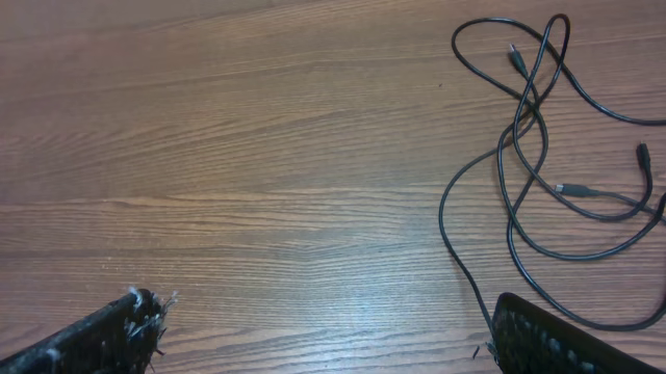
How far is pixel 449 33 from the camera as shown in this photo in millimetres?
512

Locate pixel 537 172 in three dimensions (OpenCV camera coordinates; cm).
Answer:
(24.0, -1.4, 38.7)

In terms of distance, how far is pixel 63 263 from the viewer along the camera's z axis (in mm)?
428

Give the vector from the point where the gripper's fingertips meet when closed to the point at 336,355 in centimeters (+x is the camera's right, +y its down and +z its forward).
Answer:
(0.7, 13.5, 24.0)

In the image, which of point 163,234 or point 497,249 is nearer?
point 497,249

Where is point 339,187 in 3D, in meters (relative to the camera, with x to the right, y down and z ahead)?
(0.012, 0.003, 0.419)

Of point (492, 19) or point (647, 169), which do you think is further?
point (492, 19)

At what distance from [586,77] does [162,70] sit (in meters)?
0.640

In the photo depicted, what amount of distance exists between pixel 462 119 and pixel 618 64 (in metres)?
0.220

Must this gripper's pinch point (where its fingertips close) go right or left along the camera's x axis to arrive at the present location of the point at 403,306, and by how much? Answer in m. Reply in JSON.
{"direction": "right", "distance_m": 0.075}

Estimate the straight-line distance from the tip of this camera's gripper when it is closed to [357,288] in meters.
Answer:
0.278

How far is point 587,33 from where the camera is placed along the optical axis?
0.473 meters

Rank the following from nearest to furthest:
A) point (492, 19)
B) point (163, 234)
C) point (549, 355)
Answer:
point (549, 355), point (163, 234), point (492, 19)

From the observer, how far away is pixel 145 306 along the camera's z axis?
0.088 metres

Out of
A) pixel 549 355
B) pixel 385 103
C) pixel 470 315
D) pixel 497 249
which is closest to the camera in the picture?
pixel 549 355

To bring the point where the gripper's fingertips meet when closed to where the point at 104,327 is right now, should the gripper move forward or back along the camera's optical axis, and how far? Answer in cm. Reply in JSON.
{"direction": "back", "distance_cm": 2.3}

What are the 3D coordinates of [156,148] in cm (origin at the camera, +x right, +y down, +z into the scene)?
(-25.5, -5.5, 49.5)

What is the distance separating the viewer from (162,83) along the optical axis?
1.828 feet

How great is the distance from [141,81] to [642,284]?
0.721 metres

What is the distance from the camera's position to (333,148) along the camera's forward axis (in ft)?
1.466

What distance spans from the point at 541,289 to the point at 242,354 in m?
0.308

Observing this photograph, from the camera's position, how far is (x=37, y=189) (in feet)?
1.614

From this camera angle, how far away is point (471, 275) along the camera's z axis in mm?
348

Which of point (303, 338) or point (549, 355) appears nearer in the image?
point (549, 355)

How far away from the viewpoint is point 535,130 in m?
0.415

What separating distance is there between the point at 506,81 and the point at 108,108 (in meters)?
0.610

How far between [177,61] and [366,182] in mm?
406
